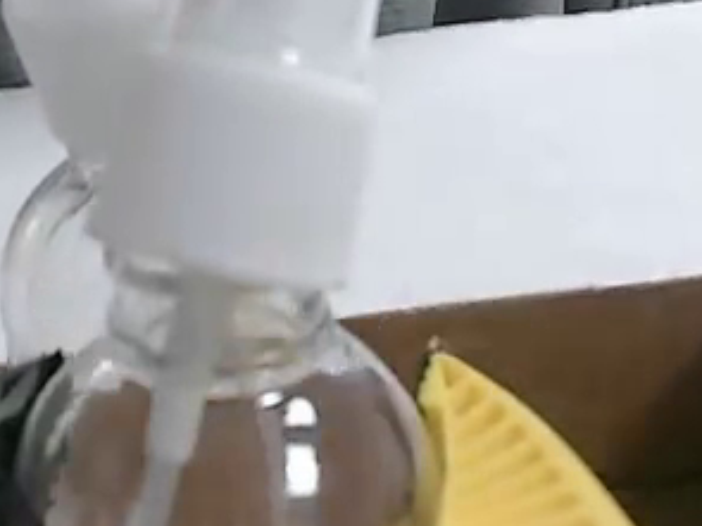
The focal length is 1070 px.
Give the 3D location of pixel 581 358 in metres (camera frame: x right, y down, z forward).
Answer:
(0.041, 0.017, 0.205)

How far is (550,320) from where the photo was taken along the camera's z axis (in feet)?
0.647

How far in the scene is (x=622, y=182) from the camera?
325 millimetres

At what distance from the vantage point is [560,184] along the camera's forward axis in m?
0.323

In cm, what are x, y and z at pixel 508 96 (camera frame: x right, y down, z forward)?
(5.2, -5.6, 36.8)

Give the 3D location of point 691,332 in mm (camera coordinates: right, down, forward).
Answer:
(61, 12, 209)

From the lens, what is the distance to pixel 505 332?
0.196m

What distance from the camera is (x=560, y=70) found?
1.261 feet

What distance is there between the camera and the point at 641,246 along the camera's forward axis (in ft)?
0.979

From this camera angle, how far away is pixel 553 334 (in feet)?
0.654

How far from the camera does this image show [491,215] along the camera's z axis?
0.311 m

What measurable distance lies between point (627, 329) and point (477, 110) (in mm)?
168

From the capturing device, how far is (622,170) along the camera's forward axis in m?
0.330
